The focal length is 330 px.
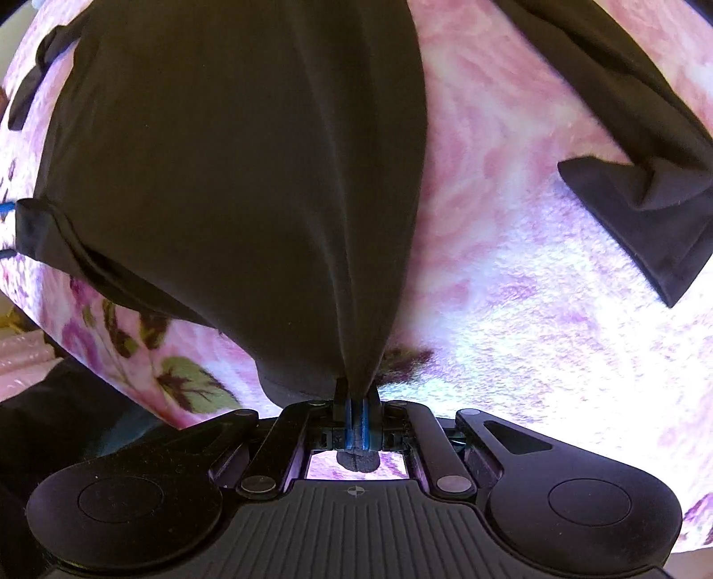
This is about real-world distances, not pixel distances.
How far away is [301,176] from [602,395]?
0.566 feet

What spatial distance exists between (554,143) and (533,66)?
0.046m

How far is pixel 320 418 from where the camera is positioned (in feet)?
0.302

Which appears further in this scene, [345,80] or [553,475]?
[345,80]

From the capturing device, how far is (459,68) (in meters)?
0.123

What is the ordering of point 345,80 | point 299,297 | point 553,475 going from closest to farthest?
1. point 553,475
2. point 345,80
3. point 299,297

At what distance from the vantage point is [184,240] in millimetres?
142

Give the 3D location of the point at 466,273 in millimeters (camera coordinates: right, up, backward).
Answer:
(49, 15, -137)

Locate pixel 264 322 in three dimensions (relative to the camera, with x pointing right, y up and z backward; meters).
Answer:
(-0.039, -0.007, -0.141)

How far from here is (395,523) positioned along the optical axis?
0.044 meters

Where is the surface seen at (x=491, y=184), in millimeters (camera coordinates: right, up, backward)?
(60, 54, -129)

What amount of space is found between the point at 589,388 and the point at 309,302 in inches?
5.47

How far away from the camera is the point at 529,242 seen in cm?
12.8

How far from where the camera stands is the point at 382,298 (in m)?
0.120

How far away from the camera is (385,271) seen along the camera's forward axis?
0.386ft

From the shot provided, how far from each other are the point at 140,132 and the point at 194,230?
7.3cm

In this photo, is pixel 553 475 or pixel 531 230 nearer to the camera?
pixel 553 475

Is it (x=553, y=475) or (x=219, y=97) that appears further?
(x=219, y=97)

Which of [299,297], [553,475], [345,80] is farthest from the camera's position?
[299,297]

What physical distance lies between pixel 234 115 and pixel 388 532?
6.04 inches

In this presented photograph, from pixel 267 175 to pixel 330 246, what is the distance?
41mm

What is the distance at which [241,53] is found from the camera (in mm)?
109

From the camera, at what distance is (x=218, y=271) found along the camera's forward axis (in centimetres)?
14.1
